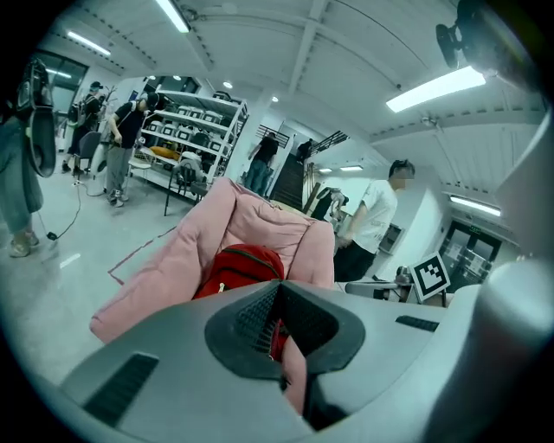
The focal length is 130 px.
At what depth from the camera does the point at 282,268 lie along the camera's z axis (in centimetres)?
41.3

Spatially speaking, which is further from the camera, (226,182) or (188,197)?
(188,197)

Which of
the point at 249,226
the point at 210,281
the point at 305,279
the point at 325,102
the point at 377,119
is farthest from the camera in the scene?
the point at 325,102

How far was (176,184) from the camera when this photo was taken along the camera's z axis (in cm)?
148.8

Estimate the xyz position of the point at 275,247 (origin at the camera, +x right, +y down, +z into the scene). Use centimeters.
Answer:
(-1.0, 13.2, 60.9)

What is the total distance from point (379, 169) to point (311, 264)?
4408 mm

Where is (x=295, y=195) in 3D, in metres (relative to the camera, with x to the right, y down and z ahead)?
(0.677, -0.924, 4.898)

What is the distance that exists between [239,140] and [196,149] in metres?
0.835

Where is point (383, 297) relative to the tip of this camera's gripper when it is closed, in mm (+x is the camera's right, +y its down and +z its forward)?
(194, 95, 79)

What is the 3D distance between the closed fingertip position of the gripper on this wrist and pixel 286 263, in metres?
0.516

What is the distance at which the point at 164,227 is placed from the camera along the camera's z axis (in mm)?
1279

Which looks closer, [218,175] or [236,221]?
[236,221]

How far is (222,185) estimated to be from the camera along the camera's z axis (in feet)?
1.883

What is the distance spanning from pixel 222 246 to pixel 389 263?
3393mm

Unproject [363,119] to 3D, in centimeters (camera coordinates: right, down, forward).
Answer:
(176.5, -206.3, 199.6)

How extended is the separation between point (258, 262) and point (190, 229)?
0.281 meters

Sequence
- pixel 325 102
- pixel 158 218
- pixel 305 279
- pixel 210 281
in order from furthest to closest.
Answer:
pixel 325 102 > pixel 158 218 > pixel 305 279 > pixel 210 281

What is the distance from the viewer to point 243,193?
2.075 ft

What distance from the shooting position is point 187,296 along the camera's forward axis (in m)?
0.350

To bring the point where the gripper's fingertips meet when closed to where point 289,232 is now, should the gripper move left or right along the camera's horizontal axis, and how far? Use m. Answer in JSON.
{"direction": "right", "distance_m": 0.048}

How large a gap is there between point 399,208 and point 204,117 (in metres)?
4.538

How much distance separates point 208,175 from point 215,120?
3.257 feet

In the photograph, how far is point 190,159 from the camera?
1704mm

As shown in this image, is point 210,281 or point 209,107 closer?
point 210,281

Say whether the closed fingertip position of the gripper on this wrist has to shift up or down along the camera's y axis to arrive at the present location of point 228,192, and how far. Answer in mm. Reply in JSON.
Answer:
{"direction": "up", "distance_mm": 184}

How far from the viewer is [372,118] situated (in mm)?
1821

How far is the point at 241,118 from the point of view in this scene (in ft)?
6.903
